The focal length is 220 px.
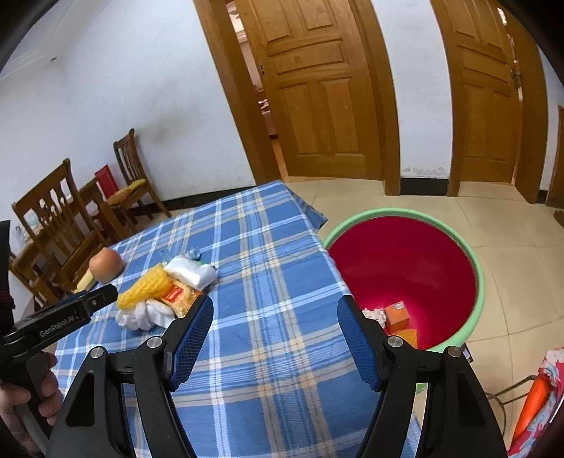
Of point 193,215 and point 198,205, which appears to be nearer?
point 193,215

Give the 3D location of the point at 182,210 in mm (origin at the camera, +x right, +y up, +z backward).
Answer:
(-885, 285, -1902)

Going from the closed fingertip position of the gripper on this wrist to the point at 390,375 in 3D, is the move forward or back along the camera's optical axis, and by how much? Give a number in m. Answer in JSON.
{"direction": "back", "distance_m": 0.073}

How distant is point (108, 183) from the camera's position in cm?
175.6

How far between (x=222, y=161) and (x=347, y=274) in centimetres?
138.8

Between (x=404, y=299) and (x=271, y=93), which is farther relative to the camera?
(x=271, y=93)

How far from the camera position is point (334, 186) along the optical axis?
4.942ft

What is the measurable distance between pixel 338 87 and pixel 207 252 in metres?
1.369

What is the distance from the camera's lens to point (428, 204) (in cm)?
109.4

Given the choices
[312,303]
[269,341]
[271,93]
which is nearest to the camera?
[269,341]

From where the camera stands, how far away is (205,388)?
0.167m

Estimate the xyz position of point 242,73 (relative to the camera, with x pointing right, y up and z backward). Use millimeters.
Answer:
(-224, 1093, -1096)

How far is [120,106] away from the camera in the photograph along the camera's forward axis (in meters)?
1.263

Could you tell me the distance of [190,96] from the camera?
45.65 inches

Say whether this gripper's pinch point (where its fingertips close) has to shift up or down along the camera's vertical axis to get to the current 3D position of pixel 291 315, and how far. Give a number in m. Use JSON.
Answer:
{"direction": "down", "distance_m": 0.040}

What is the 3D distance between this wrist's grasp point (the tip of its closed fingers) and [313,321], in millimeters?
92

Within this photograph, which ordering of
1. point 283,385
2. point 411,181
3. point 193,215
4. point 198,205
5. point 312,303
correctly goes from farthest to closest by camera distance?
point 198,205 > point 411,181 > point 193,215 > point 312,303 > point 283,385

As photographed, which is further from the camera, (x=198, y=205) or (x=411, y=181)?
(x=198, y=205)

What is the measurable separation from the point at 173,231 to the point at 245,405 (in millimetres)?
371

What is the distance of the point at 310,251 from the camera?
0.281 m

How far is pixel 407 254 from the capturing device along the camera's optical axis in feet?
1.104

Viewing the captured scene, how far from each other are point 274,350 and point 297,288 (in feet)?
0.251

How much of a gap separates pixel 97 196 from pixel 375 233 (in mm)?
1517

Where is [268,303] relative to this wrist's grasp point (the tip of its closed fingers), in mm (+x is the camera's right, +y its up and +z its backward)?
(-11, -32, -106)

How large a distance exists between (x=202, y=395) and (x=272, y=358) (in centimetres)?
8.1

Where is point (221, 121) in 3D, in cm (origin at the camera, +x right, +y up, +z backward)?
(-36.6, 79.6, -125.6)

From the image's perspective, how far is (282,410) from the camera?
14.1cm
